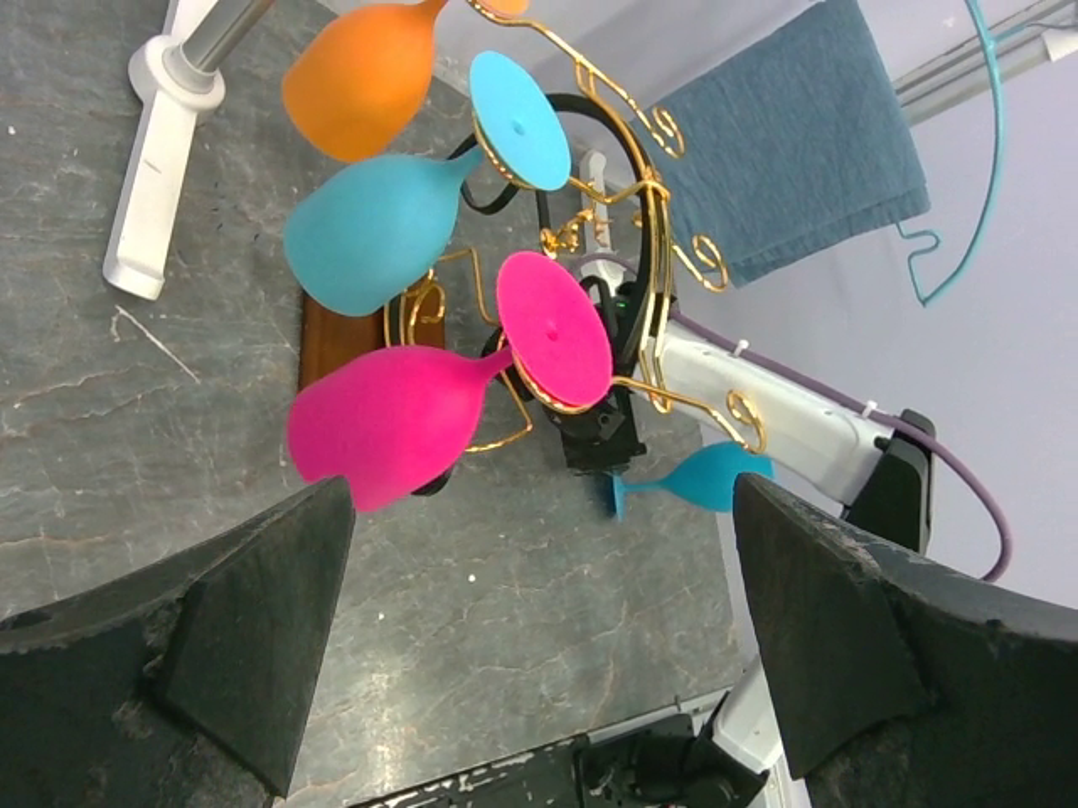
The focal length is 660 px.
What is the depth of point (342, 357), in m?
0.529
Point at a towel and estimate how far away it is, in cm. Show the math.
Pixel: (799, 164)
Edge pixels: (741, 54), (819, 249)
Size in the image = sqrt((819 - 741)^2 + (249 - 54)^2) = 210 px
Real size: about 19.8 cm
Distance = focal length * real size / size in the image = 660 * 19.8 / 210 = 62.2 cm
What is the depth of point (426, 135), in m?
0.697
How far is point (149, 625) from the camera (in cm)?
7.5
